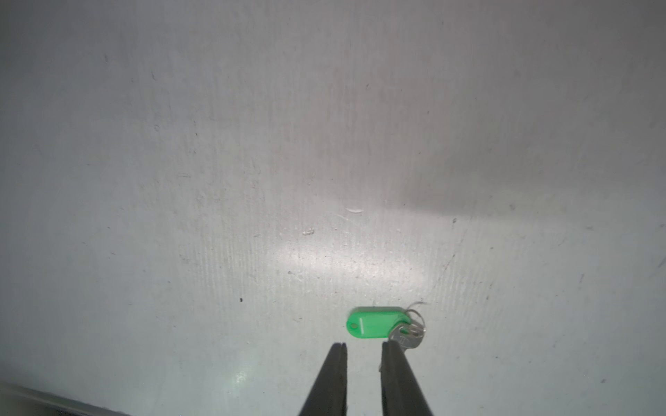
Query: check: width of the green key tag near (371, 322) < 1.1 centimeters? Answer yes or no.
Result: No.
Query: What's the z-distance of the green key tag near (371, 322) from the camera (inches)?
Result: Around 6.6 inches.
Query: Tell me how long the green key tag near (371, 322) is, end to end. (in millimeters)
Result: Around 46 millimeters.
